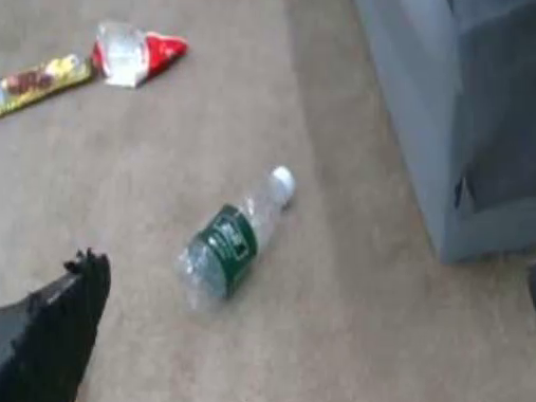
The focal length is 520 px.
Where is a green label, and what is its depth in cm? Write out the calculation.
Pixel: (232, 239)
Edge pixels: (216, 256), (255, 237)
Apparent size = sqrt((255 - 216)^2 + (256 - 237)^2) = 43 px
Physical size ≈ 4.9 cm
Distance = focal length * physical size / apparent size = 520 * 4.9 / 43 = 59.3 cm
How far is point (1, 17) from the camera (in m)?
1.12
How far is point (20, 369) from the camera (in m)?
0.08
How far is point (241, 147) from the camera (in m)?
0.74
